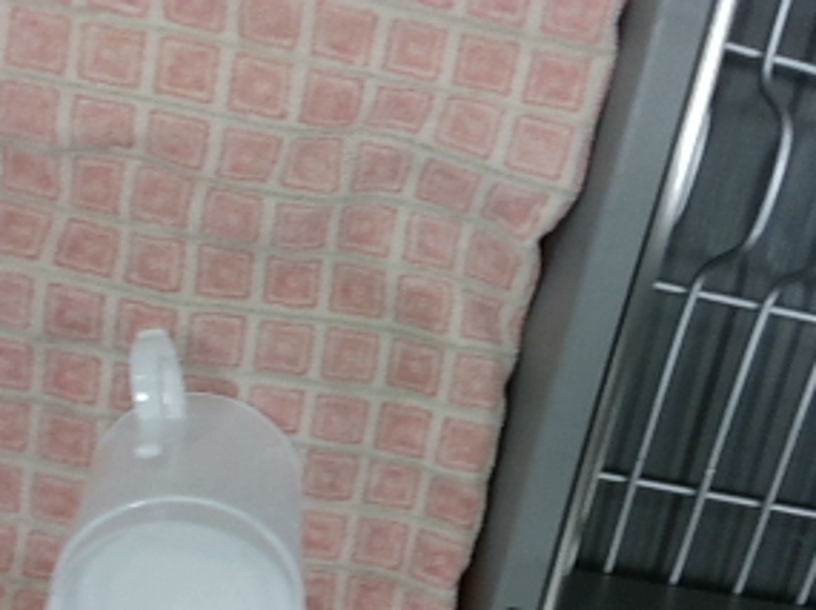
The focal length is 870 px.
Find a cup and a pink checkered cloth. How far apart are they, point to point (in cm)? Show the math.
Cup: at (178, 585), depth ~ 22.8 cm
Pink checkered cloth: at (316, 190), depth ~ 27.3 cm
Gap across the image ~ 11.5 cm
Depth gap = 27.3 - 22.8 = 4.5 cm
Straight-line distance = sqrt(gap across the image**2 + depth gap**2) = sqrt(11.5**2 + 4.5**2) = 12.3 cm
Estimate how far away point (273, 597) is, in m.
0.233
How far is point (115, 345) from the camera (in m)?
0.284
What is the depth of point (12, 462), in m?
0.296
